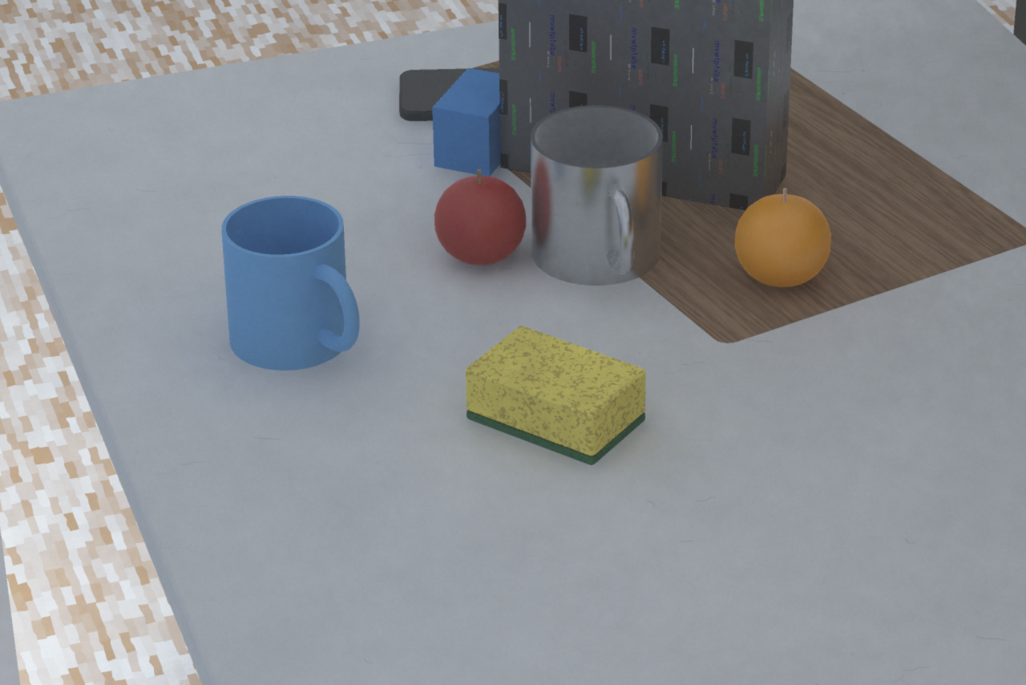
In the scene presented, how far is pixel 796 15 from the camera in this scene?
7.754ft

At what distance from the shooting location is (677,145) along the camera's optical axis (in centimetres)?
209.3

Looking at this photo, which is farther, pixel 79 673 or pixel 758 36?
pixel 79 673

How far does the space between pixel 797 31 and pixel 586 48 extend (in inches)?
12.39

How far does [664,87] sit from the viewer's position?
2073 millimetres

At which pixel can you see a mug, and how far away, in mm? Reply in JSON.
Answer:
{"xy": [595, 194], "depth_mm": 1980}

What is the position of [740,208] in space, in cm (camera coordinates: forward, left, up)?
(210.2, -16.1, 9.4)

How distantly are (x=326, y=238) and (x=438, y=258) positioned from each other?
120mm

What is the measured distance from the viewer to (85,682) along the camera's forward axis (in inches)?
118.38

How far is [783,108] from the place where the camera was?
6.883 feet

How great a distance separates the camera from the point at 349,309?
1.886 meters

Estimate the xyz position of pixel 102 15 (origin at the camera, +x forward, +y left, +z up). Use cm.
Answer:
(429.6, 59.4, 47.2)

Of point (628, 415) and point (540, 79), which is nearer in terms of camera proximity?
point (628, 415)

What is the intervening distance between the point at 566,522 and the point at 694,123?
1.321 ft

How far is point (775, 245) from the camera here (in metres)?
1.976

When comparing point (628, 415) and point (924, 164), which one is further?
point (924, 164)

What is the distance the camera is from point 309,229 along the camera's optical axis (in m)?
1.960

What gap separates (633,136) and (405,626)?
0.478 m
